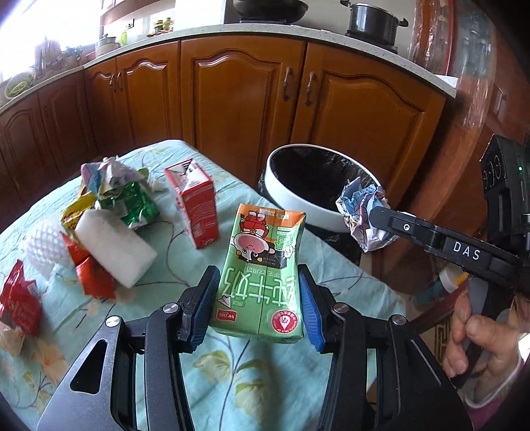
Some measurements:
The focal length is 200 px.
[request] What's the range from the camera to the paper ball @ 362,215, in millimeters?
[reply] 175 mm
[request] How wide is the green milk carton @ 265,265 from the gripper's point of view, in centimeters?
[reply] 4.1 cm
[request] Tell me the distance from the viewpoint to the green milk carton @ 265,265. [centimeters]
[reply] 11.3 cm
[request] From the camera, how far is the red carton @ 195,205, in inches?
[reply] 6.8 in
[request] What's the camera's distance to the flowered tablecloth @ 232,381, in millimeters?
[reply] 121 mm
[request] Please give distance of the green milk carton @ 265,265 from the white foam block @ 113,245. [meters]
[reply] 0.133 m
